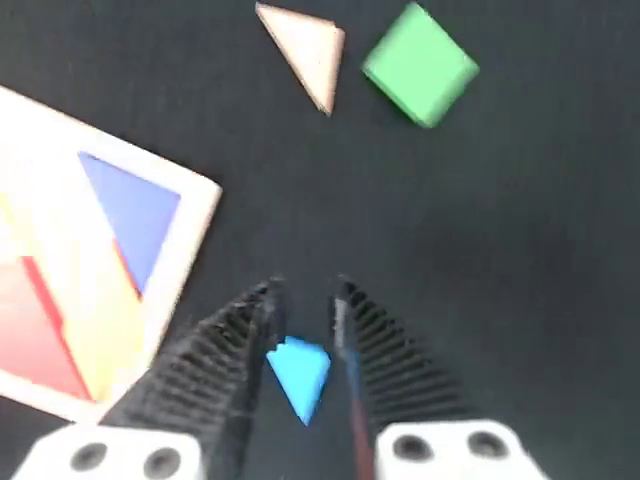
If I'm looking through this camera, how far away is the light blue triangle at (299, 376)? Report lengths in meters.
0.211
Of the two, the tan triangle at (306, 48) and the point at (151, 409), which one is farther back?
tan triangle at (306, 48)
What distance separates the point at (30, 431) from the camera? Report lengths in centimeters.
20.5
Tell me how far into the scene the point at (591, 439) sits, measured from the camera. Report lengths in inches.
9.8
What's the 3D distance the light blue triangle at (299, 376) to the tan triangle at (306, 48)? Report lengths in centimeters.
15.0
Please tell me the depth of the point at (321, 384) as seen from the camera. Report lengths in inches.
8.7
